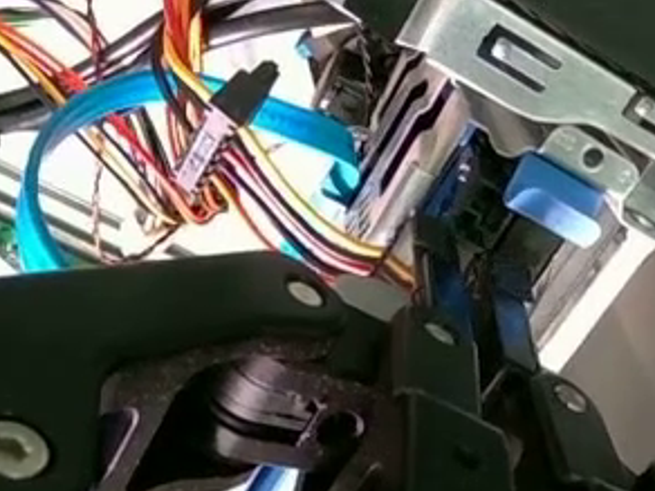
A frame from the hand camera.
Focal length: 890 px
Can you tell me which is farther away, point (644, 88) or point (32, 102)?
Point (32, 102) is the farther one.
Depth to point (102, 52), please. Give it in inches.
Maybe 9.7 inches.
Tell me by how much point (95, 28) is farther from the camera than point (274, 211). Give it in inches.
by 4.2 inches
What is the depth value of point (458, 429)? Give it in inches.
Point (458, 429) sits about 3.7 inches away.
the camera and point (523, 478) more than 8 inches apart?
No
